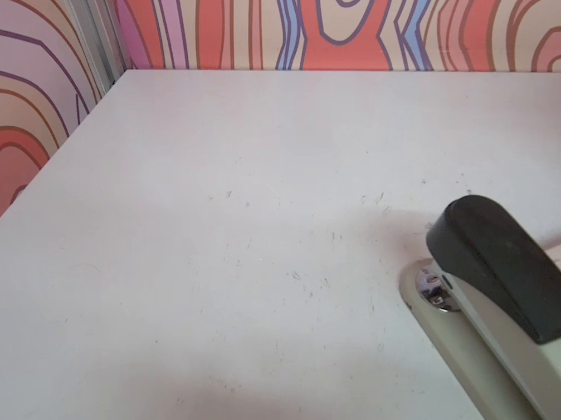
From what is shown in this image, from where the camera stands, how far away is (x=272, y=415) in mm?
167

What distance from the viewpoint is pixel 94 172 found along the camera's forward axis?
30.2cm

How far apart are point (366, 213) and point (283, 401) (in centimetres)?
13.0

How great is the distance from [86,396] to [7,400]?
0.139 feet

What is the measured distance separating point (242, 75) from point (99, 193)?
19.8 centimetres

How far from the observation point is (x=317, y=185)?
278mm

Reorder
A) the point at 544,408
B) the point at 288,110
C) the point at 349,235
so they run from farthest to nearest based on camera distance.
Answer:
the point at 288,110 > the point at 349,235 > the point at 544,408

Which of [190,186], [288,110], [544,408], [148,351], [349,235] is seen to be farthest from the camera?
[288,110]

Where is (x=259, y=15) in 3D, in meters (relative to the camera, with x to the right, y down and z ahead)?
(-0.024, -0.190, 0.412)

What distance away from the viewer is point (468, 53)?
40.5 cm

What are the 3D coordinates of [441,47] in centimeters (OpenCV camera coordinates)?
(15.8, -15.0, 40.5)

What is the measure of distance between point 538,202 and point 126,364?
268 millimetres

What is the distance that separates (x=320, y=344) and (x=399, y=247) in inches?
3.15

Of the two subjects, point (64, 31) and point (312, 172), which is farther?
point (64, 31)

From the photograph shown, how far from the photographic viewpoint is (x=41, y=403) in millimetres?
171

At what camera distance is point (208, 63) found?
0.450 metres

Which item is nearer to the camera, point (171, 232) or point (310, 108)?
point (171, 232)

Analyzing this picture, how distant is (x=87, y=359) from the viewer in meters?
0.187

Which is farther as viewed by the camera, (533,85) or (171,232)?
(533,85)

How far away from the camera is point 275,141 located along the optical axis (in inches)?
12.62

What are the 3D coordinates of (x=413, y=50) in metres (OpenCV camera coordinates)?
(0.133, -0.150, 0.410)

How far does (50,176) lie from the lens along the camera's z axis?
301 mm

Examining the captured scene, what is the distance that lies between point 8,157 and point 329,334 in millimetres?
327
